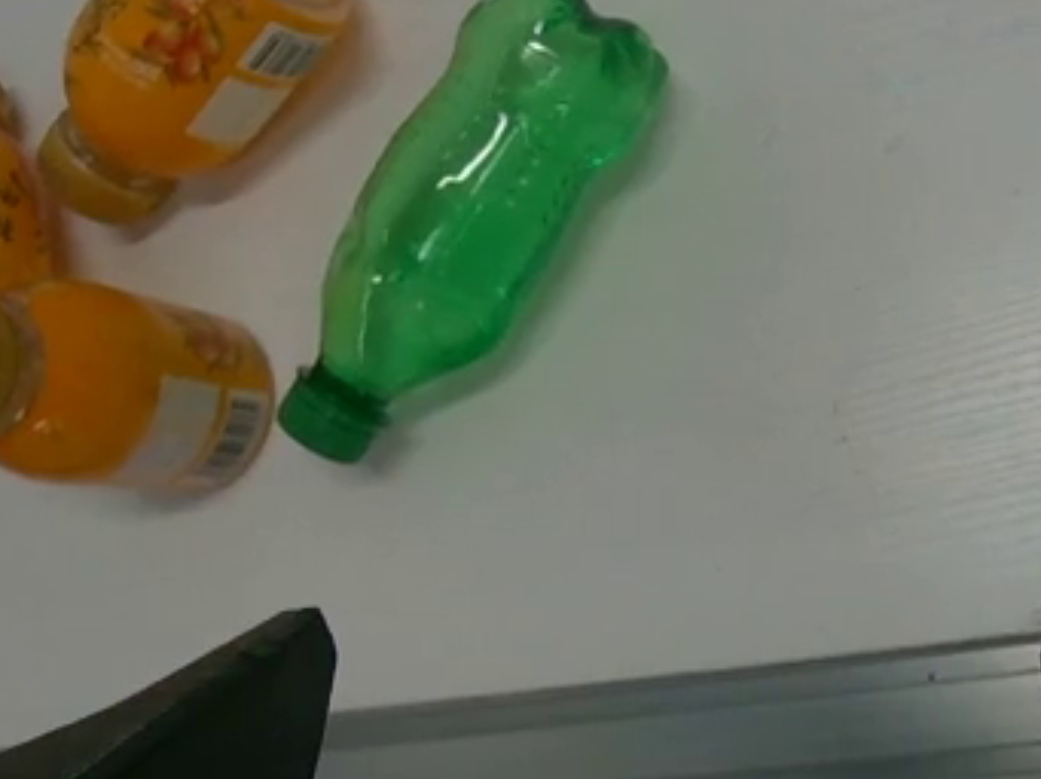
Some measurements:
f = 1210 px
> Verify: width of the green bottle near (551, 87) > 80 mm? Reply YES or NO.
NO
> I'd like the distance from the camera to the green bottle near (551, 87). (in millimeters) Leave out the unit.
336
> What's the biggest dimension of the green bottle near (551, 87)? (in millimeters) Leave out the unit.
150
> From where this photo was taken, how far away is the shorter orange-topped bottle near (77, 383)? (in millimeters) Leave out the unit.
335
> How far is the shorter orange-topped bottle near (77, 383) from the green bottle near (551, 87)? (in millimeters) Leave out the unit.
157
